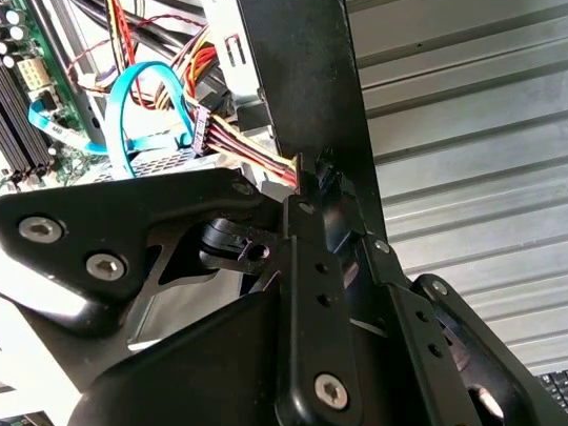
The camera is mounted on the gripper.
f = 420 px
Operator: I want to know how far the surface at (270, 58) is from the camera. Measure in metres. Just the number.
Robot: 0.149
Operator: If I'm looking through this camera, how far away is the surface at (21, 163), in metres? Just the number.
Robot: 0.324
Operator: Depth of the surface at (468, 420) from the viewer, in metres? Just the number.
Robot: 0.074
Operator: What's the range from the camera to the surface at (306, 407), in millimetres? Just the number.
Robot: 62
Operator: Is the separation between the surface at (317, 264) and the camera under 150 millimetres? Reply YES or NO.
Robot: YES
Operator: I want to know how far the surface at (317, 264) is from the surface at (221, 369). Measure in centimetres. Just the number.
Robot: 3.7
